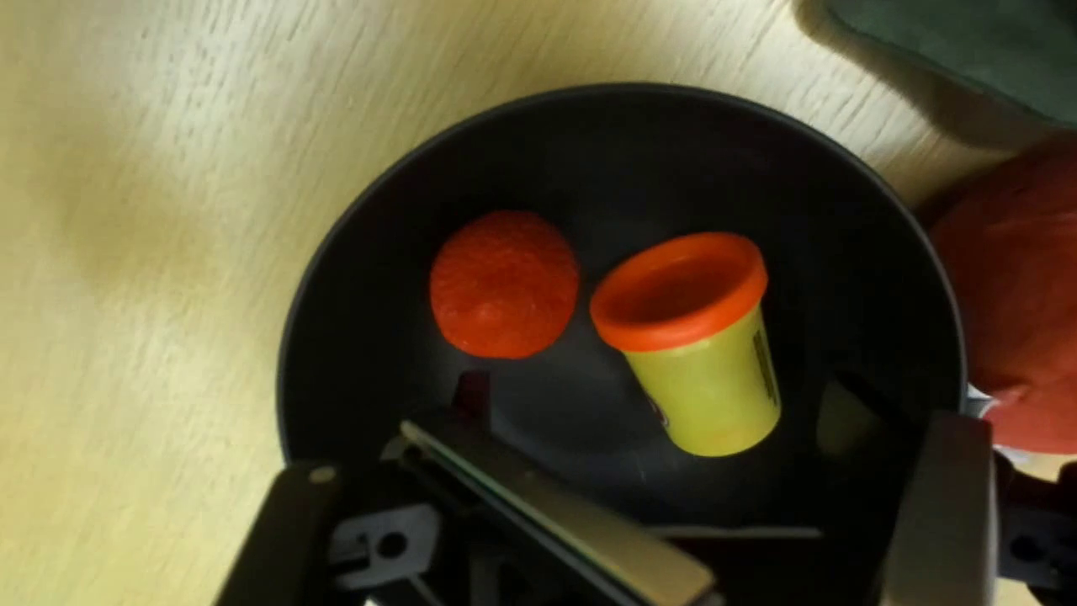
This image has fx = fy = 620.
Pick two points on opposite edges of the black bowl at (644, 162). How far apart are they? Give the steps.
Real size ≈ 15.5 cm
Edge pixels: (322, 245), (962, 356)
Apparent size = sqrt((962 - 322)^2 + (356 - 245)^2) = 650 px
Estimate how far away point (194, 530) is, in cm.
25.3
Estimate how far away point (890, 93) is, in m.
0.185
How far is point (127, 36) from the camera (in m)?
0.186
